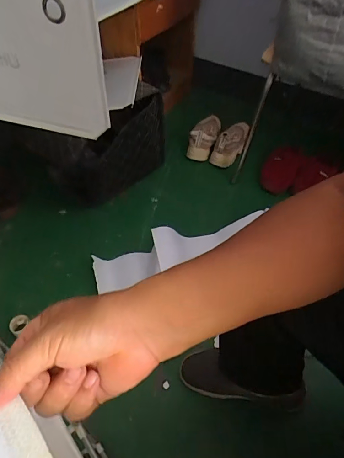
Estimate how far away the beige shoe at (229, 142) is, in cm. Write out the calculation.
Opposite edges: (239, 122), (221, 168)
True size across the view ≈ 19.0 cm
Size in the image = √((239 - 221)² + (168 - 122)²) = 49 px
Focal length ≈ 330 px
Depth = focal length · true size / size in the image = 330 · 19.0 / 49 = 128.0 cm
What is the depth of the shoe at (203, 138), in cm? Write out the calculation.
Opposite edges: (212, 114), (191, 160)
True size across the view ≈ 19.8 cm
Size in the image = √((212 - 191)² + (160 - 114)²) = 51 px
Depth = focal length · true size / size in the image = 330 · 19.8 / 51 = 128.1 cm
